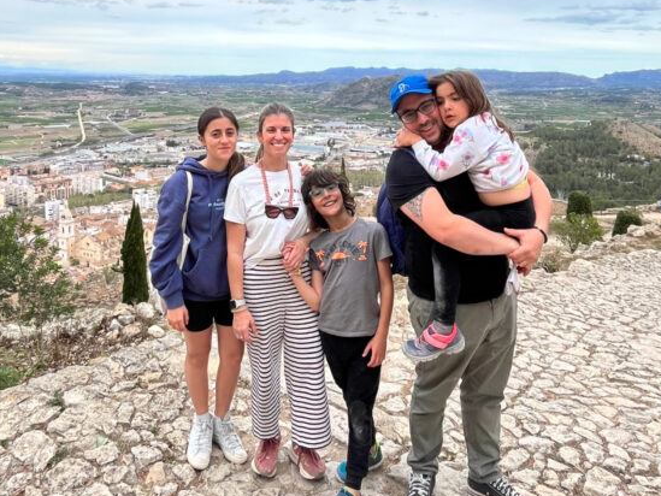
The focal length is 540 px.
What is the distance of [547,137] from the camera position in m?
71.6

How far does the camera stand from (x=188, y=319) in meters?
2.81

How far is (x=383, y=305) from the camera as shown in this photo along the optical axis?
2.46 m

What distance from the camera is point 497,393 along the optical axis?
8.24ft

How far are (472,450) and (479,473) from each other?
12cm

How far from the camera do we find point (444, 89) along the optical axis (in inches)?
82.0

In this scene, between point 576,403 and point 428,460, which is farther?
point 576,403

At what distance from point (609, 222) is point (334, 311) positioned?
24468mm

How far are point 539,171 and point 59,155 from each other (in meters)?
61.8

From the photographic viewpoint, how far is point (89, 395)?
3.85m

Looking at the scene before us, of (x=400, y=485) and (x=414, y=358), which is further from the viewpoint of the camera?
(x=400, y=485)

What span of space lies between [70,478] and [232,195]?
184 cm

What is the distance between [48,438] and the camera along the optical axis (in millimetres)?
3311

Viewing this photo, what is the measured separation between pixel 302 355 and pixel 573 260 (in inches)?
373

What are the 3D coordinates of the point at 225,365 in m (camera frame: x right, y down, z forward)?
(-0.58, 0.65, 3.02)

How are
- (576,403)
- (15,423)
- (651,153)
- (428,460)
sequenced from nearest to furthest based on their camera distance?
(428,460) < (15,423) < (576,403) < (651,153)

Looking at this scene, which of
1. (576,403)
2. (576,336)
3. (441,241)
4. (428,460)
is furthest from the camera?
(576,336)

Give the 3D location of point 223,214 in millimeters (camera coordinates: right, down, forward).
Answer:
(-522, -163, 2628)

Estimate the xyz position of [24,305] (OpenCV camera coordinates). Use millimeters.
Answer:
(-6133, 1141, 10840)

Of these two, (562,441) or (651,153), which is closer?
(562,441)

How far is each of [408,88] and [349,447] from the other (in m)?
1.67

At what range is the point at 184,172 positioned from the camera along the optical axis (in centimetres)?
263

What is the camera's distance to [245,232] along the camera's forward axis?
258 cm
